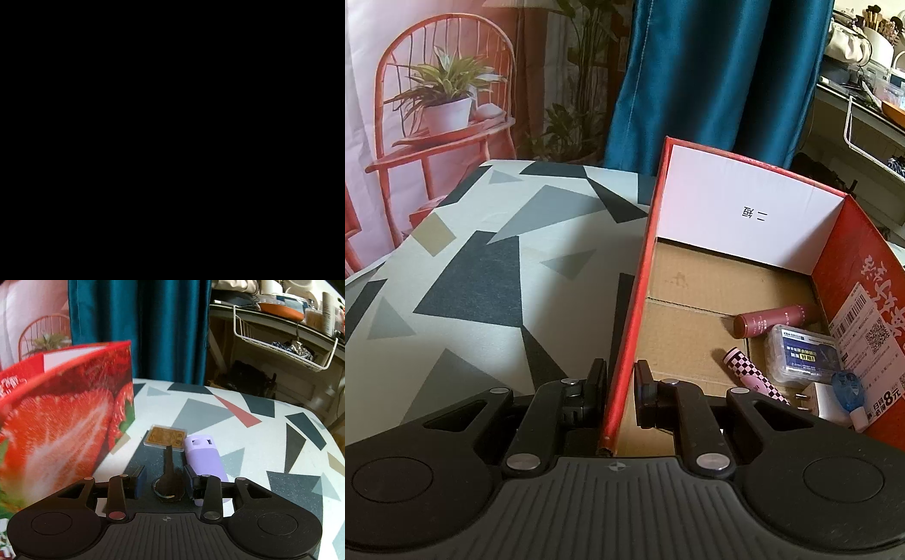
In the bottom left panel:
is the lilac power bank at (205, 458) further away than 9 cm from cam
Return a boolean. Answer: True
dist the dark key at (169, 474) to the teal curtain at (140, 323) in cm? Tell me briefly. Answer: Somewhere around 42.6 cm.
When you look at this photo, can you tell me which of the two, the dark key at (169, 474) or pixel (273, 350), is positioned farther away from the camera that took it? Tell me briefly. Answer: Pixel (273, 350), it's more distant.
What's the camera depth reading for pixel (96, 302) in cm? Tell me briefly. Answer: Looks like 30.8 cm.
